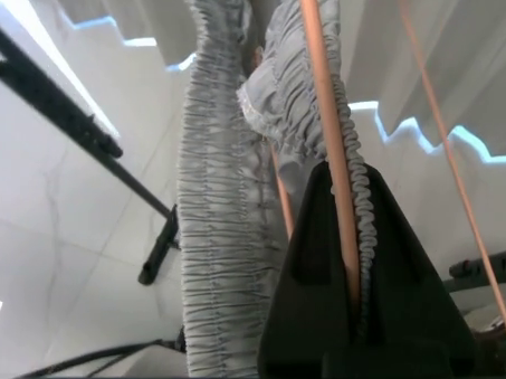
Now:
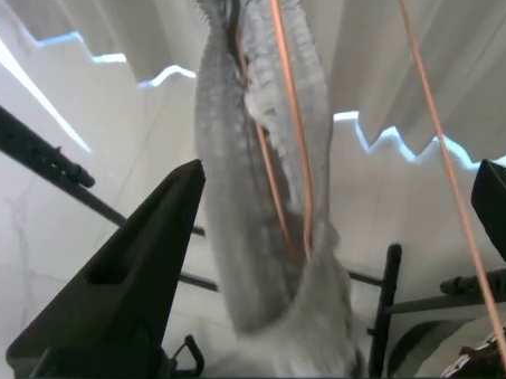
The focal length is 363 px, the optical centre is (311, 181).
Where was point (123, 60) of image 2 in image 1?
[153, 44]
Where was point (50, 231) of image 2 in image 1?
[79, 204]
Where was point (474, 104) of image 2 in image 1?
[494, 97]
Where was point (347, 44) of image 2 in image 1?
[369, 32]
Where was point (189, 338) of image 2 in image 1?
hidden
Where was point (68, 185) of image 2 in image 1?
[99, 153]
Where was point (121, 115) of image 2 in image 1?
[148, 97]
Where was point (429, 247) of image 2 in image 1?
[442, 239]
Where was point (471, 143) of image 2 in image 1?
[490, 137]
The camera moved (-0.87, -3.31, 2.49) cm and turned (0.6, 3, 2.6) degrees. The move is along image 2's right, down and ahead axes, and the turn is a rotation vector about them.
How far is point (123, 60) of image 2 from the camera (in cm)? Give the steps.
In image 1: (153, 44)
Lens distortion: small
Corrected for the turn = (153, 44) rotated by (-0.6, -3, -2.6) degrees = (124, 53)
Parallax in y = 53 - 60 = -7 px, too small to triangulate
Estimated depth ~ 127.8 cm
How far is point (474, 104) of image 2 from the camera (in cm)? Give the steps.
In image 1: (494, 97)
Lens distortion: small
Corrected for the turn = (494, 97) rotated by (-0.6, -3, -2.6) degrees = (467, 95)
Parallax in y = 95 - 104 = -9 px, too small to triangulate
Estimated depth ~ 103.1 cm
